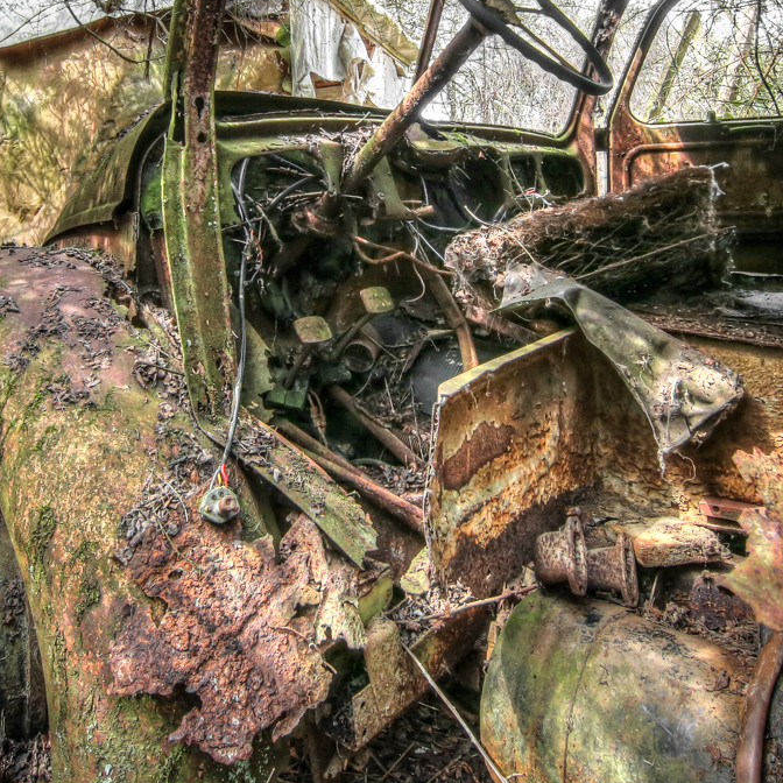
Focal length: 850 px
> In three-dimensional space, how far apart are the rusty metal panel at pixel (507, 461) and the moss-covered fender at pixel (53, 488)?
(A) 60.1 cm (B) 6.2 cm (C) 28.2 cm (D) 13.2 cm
A
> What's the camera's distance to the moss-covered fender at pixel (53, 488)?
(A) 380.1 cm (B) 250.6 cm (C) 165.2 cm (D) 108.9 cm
D
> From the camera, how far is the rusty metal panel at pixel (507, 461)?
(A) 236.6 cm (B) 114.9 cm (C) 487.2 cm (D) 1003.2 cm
B
